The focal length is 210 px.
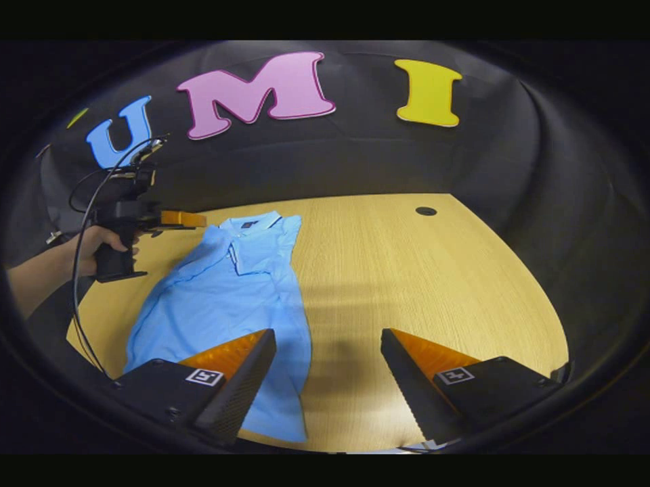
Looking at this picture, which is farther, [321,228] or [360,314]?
[321,228]

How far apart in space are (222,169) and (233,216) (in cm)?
18.3

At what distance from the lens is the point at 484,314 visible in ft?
0.740

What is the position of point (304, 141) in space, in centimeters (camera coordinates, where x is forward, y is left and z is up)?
(48.4, 5.6, 31.8)

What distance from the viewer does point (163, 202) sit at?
2.015 ft

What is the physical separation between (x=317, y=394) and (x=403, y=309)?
184 mm

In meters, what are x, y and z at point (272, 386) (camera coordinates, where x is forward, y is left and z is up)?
(0.182, 0.066, -0.196)

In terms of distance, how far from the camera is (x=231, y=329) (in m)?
0.265

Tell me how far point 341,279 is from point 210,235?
1.312ft

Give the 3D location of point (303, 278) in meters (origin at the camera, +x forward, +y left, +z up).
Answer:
(0.350, 0.037, -0.068)

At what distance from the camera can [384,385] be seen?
0.574 feet

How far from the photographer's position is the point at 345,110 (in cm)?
39.9

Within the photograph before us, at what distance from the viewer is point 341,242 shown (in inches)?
16.88

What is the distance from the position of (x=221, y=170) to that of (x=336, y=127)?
1.232 ft

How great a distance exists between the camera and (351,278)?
338 mm

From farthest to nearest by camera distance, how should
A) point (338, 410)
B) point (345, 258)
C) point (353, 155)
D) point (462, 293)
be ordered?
point (353, 155)
point (345, 258)
point (462, 293)
point (338, 410)

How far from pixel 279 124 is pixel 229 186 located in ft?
0.959

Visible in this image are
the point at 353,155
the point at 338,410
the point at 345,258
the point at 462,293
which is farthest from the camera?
the point at 353,155

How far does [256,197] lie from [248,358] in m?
0.635

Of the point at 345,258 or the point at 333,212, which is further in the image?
the point at 333,212

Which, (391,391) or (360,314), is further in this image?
(360,314)

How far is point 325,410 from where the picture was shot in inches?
6.06

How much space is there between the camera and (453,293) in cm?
27.7
